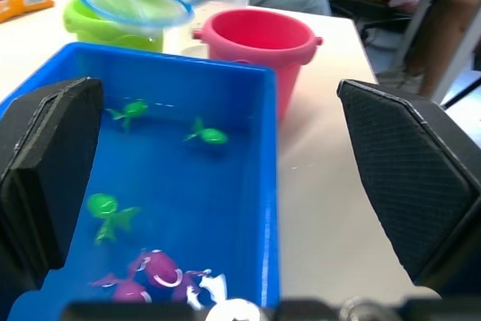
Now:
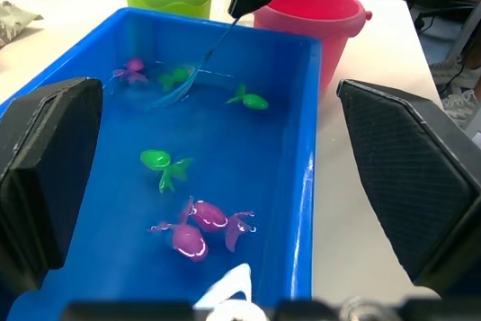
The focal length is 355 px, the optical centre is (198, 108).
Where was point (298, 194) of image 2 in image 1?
[262, 245]
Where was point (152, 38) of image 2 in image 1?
[103, 73]
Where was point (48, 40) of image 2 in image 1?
out of view
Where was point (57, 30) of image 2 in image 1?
[2, 63]
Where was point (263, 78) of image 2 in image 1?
[221, 110]
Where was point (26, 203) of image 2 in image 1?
on the gripper
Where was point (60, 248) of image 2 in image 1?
on the gripper
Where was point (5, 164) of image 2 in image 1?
on the gripper
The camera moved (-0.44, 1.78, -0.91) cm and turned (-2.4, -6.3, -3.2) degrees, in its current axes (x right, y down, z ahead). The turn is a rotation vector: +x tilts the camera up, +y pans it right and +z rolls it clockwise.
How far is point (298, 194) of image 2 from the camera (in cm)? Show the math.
Match in image 1: (262, 245)
Lens distortion: small
Corrected for the turn = (262, 245) rotated by (2.4, 6.3, 3.2) degrees = (294, 236)
Parallax in y = 236 − 194 = 42 px
Pixels from centre = 236 − 108 = 128 px
Depth = (focal length × move down − pixels from centre × move ahead) ÷ parallax = (355 × 1.78 − 128 × (-0.91)) ÷ 42 = (631.9 − (-116.48)) ÷ 42 = 748.38 ÷ 42 = 17.8 cm
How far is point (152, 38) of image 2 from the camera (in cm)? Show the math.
Match in image 1: (103, 73)
Lens distortion: small
Corrected for the turn = (103, 73) rotated by (2.4, 6.3, 3.2) degrees = (146, 55)
Parallax in y = 55 − 38 = 17 px
Pixels from centre = 55 − 108 = -53 px
Depth = (focal length × move down − pixels from centre × move ahead) ÷ parallax = (355 × 1.78 − (-53) × (-0.91)) ÷ 17 = (631.9 − 48.23) ÷ 17 = 583.67 ÷ 17 = 34.3 cm
